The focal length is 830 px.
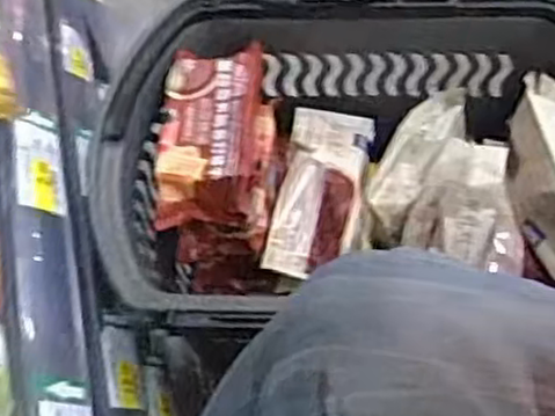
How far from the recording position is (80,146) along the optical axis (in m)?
0.834

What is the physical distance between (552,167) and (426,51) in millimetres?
197

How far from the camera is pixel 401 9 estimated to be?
79.3 cm

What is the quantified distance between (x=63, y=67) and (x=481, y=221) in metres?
0.461

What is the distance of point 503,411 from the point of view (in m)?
0.473

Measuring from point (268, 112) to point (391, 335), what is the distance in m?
0.406

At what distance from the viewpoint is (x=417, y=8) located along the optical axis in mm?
791

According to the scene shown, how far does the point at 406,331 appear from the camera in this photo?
18.25 inches

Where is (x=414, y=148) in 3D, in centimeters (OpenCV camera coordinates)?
(14.0, -6.1, 85.0)

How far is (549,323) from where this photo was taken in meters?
0.499

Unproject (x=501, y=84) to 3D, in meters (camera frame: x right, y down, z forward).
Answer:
(0.232, -0.128, 0.854)

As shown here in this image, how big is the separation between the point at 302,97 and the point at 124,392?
14.50 inches

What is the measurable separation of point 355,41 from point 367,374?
1.498 ft

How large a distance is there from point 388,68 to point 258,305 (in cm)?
33.5

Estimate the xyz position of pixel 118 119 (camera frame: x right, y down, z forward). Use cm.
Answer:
(-14.0, -7.8, 74.4)

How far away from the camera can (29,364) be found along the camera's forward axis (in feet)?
1.615

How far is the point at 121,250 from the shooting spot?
678 millimetres

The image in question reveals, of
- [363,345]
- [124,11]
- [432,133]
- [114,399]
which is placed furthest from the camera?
[124,11]

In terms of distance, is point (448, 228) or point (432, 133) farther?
point (432, 133)

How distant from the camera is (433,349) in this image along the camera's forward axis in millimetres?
464

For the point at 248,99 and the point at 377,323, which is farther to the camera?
the point at 248,99

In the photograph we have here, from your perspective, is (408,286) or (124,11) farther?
(124,11)

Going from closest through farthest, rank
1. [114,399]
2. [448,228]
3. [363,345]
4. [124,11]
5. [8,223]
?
[363,345] → [8,223] → [114,399] → [448,228] → [124,11]
